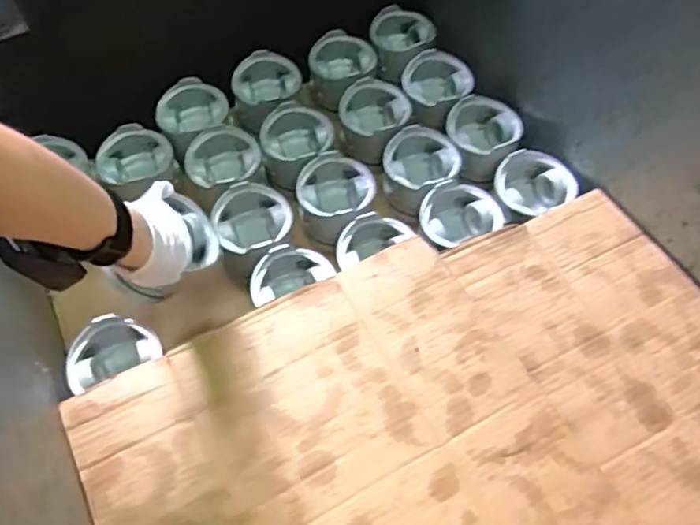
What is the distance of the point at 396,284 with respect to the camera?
0.73m

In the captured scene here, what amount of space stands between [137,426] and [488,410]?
1.184 ft

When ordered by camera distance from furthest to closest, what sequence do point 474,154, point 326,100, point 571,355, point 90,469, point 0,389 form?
point 326,100
point 474,154
point 571,355
point 90,469
point 0,389

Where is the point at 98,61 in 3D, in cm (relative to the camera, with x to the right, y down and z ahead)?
(-37.5, -30.0, 93.1)

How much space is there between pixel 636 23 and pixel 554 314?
1.062 ft

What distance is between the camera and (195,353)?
2.262 feet

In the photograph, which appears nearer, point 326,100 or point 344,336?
point 344,336

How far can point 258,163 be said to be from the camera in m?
0.87

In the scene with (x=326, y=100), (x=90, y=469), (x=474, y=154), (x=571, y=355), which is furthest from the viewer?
(x=326, y=100)

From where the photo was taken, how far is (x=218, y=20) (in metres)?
0.96

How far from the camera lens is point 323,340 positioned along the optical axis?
0.69 metres

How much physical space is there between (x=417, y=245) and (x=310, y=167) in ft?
0.67

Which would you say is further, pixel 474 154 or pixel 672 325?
pixel 474 154

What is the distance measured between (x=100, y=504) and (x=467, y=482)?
35.3 centimetres

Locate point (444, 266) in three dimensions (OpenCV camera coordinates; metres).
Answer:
(0.113, 0.005, 0.743)

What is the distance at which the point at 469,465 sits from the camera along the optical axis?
0.61 m

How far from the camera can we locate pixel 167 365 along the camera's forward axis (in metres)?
0.68

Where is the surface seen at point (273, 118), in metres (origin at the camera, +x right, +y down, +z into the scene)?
(-0.110, -0.206, 0.895)

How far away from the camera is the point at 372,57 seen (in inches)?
38.62

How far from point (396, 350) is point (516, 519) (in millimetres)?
203

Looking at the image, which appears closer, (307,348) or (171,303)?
(307,348)

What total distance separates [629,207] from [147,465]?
63.3 centimetres

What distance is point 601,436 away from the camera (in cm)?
63.1
